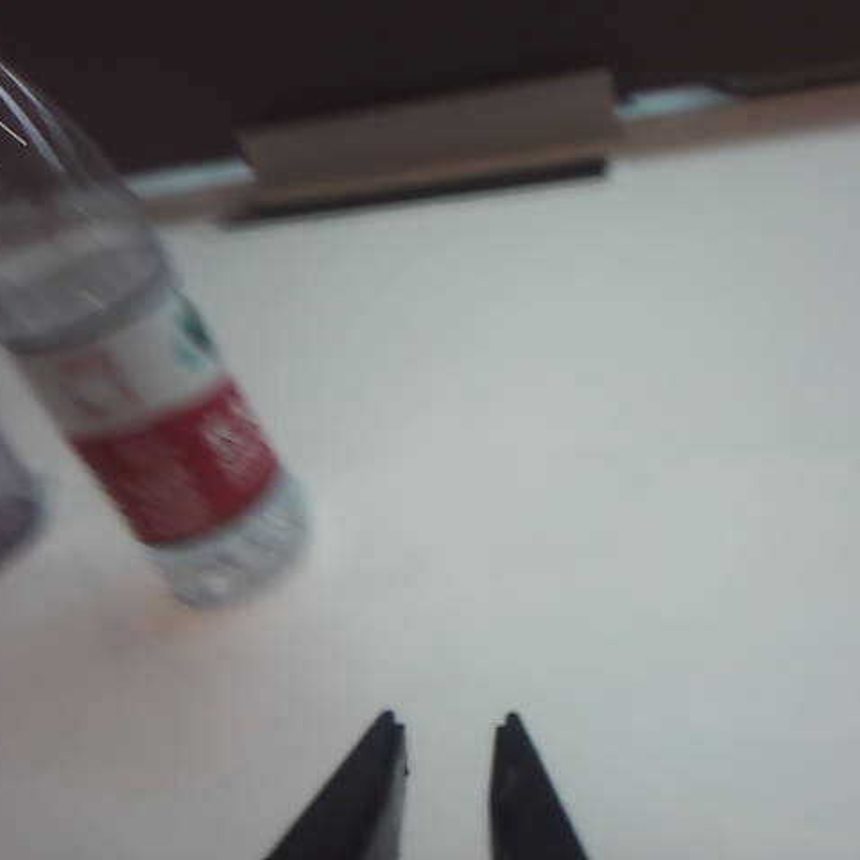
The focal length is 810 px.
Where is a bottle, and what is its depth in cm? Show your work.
Pixel: (131, 386)
Edge pixels: (17, 365), (170, 263)
Span in the image = √((170 − 17)² + (365 − 263)²) = 184 px
Real span ≈ 6.0 cm
Depth = focal length × real span ÷ span in the image = 810 × 6.0 ÷ 184 = 26.4 cm
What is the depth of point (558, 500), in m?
0.341
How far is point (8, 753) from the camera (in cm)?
30.1
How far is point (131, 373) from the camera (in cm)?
28.0
